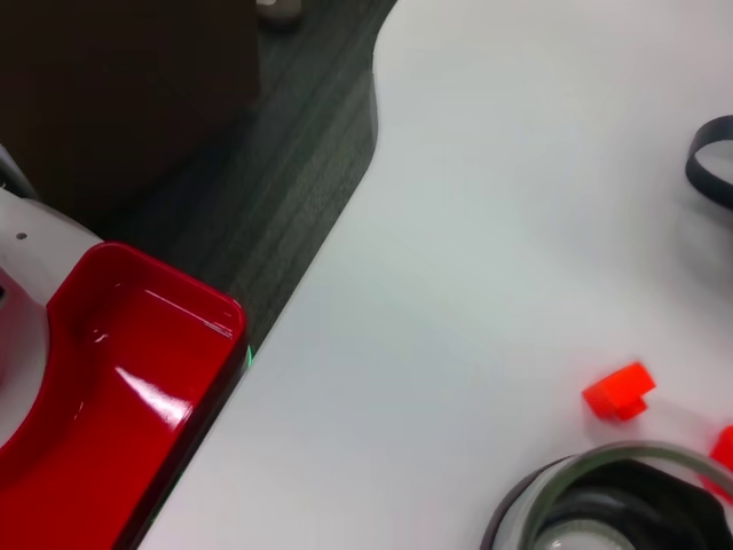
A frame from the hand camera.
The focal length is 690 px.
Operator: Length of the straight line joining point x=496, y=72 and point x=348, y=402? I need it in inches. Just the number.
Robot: 5.5
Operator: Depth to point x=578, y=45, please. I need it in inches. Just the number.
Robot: 10.8
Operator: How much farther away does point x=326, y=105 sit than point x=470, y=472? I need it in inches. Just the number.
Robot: 22.7
